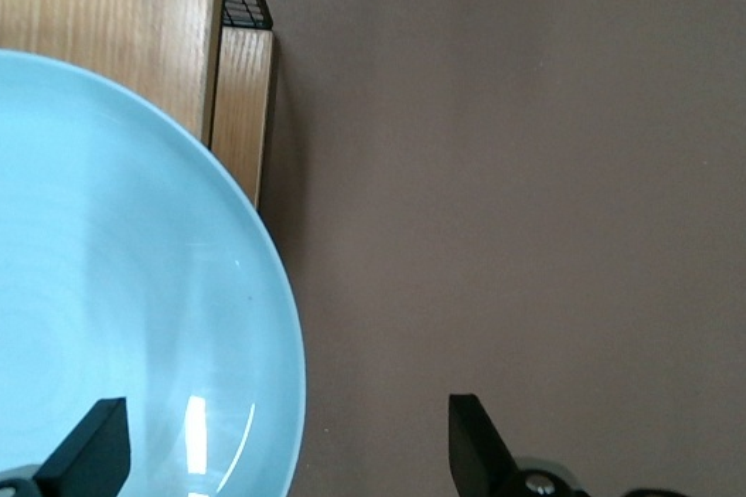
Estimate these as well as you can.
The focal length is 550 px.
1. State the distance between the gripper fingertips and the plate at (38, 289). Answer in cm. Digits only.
8.3
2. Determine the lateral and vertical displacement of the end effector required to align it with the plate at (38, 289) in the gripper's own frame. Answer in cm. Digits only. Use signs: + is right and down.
(-7.6, -3.4)
